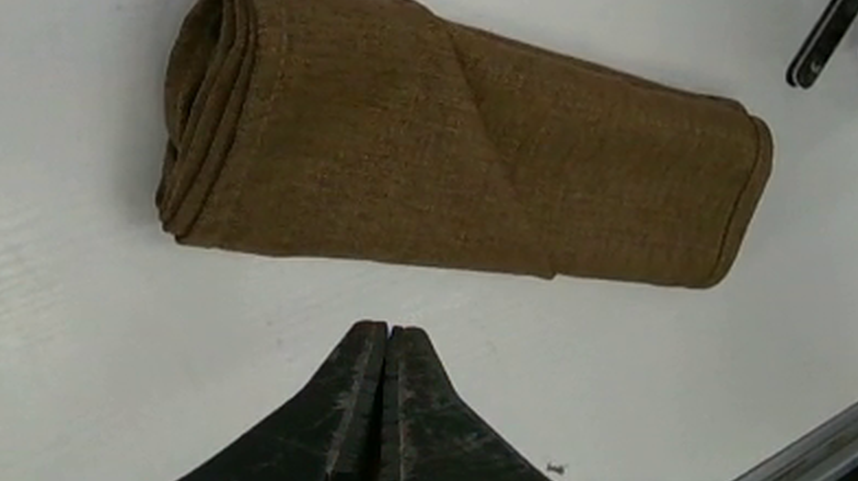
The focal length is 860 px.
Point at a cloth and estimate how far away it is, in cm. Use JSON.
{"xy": [351, 123], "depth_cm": 26.0}
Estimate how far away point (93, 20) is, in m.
0.240
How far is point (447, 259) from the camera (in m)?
0.299
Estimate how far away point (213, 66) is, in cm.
23.4
